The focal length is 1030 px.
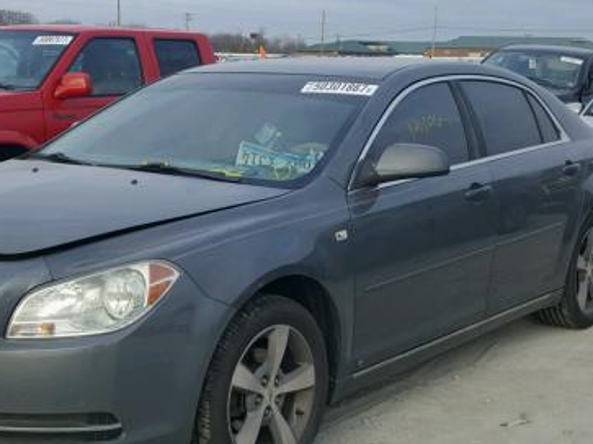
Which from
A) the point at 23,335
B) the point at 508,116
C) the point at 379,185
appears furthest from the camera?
the point at 508,116

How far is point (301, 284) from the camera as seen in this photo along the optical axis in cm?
411

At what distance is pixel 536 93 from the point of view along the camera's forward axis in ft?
20.4

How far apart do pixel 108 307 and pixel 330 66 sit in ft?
7.61

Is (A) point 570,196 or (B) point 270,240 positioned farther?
(A) point 570,196

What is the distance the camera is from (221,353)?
365 cm

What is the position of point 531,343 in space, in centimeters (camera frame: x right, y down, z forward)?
(136, 70, 612)

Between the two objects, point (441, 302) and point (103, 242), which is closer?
point (103, 242)

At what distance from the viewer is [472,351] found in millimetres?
5930

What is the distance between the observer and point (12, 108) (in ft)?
24.8

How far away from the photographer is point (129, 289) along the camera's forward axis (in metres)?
3.44

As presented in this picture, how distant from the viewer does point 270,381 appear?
12.9ft

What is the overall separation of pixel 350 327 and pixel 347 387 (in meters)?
0.28

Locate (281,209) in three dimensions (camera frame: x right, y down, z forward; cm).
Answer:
(-6, -5, 406)

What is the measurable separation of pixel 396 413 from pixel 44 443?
196cm

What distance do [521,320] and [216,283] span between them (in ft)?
11.4

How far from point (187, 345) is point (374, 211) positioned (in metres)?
1.26

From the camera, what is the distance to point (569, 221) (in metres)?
6.06

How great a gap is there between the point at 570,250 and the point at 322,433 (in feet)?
7.51

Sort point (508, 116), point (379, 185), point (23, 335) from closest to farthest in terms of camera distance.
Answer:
1. point (23, 335)
2. point (379, 185)
3. point (508, 116)

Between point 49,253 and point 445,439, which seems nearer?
point 49,253

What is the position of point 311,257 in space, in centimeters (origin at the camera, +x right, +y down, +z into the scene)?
(6, 14, 404)

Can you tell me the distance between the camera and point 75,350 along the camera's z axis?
130 inches
